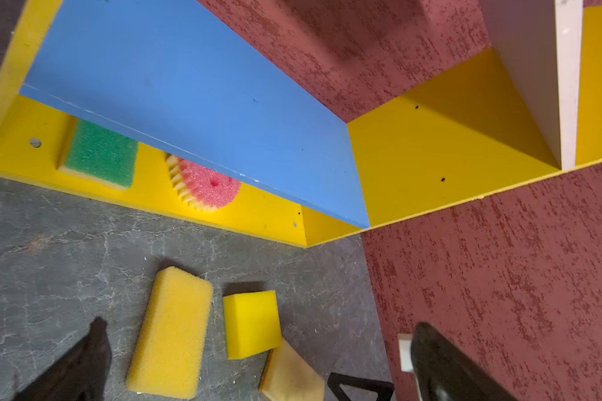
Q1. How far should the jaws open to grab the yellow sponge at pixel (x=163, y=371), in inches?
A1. Something like 2.8 in.

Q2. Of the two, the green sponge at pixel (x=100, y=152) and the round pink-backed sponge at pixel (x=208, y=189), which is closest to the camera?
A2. the green sponge

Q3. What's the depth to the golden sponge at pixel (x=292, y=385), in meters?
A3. The depth is 0.428 m.

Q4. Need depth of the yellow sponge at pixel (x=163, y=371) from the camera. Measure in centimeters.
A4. Looks like 30.4 cm.

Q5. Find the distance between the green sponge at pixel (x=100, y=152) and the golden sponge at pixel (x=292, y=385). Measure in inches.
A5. Just about 15.1 in.

